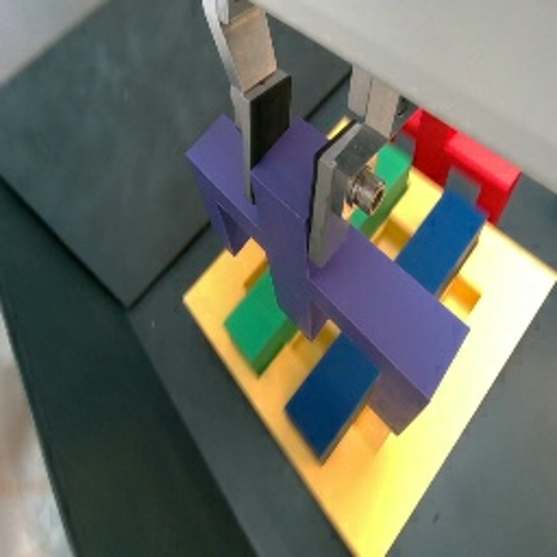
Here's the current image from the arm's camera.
From this vantage point, how far off is the point at 266,468? In centimetres, please. Digits only.
31.1
What's the depth to the point at 429,455? In centimetres, please. Digits only.
24.3
Which is farther out, the point at 38,181 or the point at 40,366?
point at 38,181
